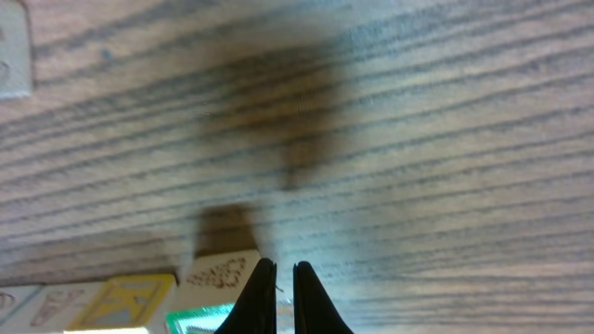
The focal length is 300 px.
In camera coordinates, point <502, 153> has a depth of 113mm.
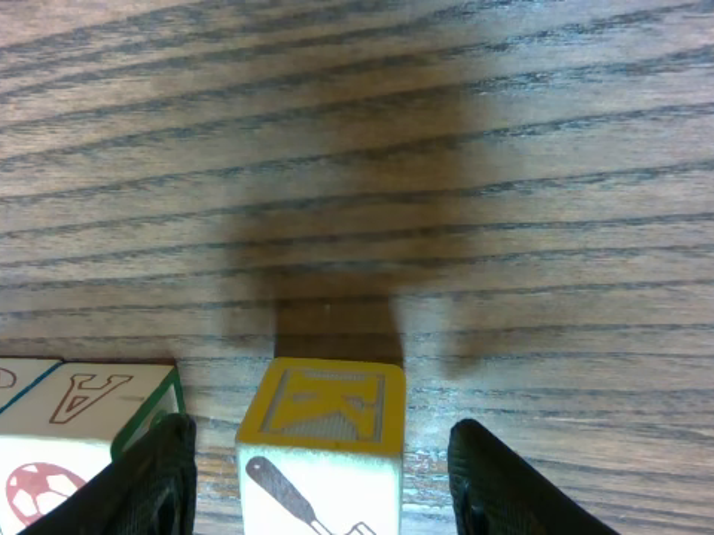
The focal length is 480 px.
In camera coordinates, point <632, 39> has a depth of 84mm.
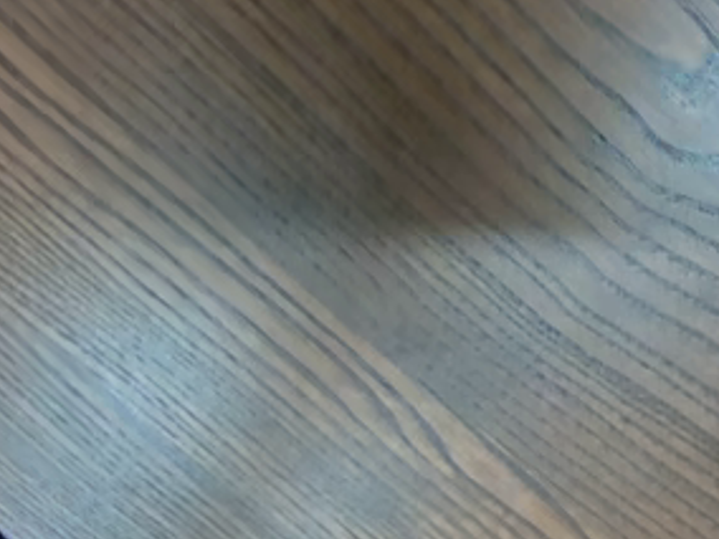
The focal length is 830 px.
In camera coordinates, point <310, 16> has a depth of 215mm.
